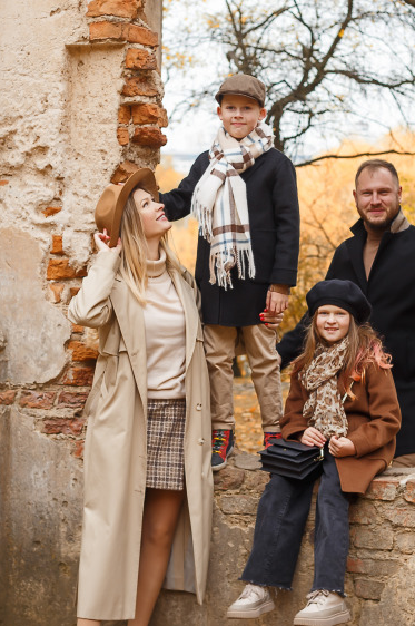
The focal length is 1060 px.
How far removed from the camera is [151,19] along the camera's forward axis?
5203 mm

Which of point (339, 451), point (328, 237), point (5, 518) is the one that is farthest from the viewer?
point (328, 237)

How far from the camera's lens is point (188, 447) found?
4548mm

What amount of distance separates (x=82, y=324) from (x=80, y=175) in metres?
0.93

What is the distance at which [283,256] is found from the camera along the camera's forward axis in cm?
470

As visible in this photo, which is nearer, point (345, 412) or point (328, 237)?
point (345, 412)

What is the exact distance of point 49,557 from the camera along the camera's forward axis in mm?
5108

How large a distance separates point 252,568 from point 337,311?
1105 mm

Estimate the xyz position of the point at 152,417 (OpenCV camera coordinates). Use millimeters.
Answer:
(-229, 436, 4549)

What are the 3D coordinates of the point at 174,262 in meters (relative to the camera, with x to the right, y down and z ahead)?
(-0.15, -0.23, 4.72)

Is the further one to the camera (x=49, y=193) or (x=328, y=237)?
(x=328, y=237)

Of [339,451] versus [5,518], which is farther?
[5,518]

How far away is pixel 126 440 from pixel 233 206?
1.12 meters

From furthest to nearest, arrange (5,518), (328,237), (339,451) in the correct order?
(328,237) → (5,518) → (339,451)

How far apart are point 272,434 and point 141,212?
117cm

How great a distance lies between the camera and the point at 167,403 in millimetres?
4562

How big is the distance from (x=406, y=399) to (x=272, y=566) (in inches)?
36.4

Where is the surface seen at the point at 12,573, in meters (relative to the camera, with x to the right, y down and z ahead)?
(-0.92, 1.22, 5.18)

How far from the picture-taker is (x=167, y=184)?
3752cm

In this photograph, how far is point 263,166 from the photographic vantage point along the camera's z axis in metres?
4.79

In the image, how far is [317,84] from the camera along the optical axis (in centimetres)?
1298

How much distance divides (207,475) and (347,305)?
94cm

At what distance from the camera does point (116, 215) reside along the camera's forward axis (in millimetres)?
4455
